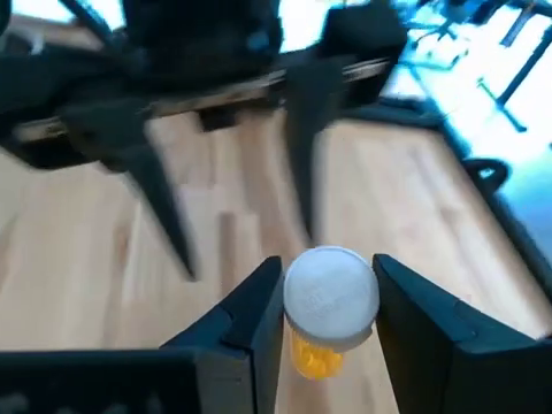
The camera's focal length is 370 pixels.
At what distance from the camera does point (188, 317) appear? I need it in centimeters.
=> 33 centimeters
What is the distance between the camera and point (50, 309)? I need it in centimeters.
=> 31 centimeters
Range to point (140, 261)? I need it in centimeters.
=> 36 centimeters
